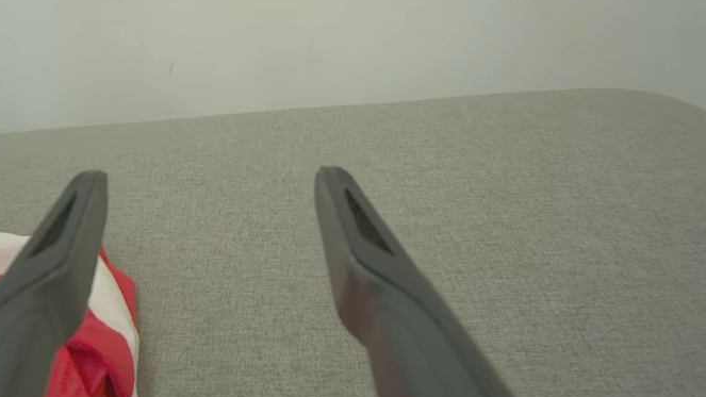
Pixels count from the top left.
1. Let me know the depth of the spot at 308,92. Measure in millimeters.
664
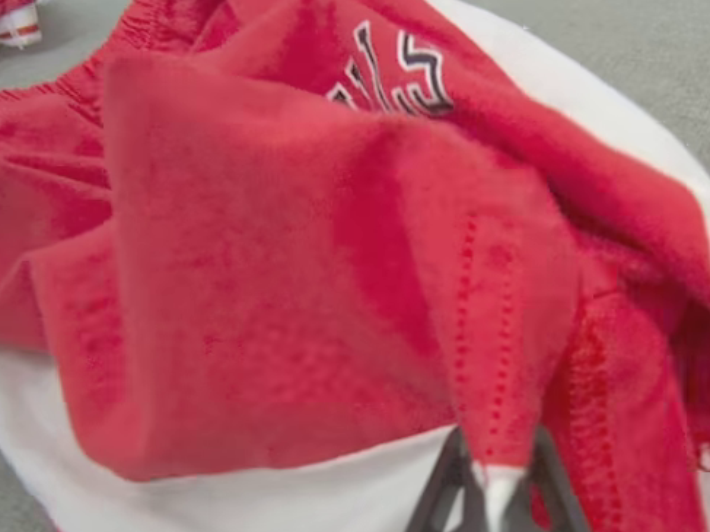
2. Let me know the depth of the spot at 215,426. Measure in millimeters.
133
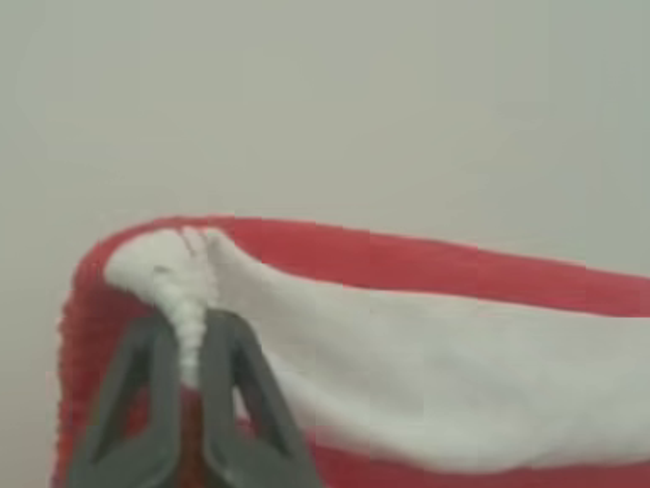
3. Let me know the depth of the spot at 449,54. Measure in millimeters.
315
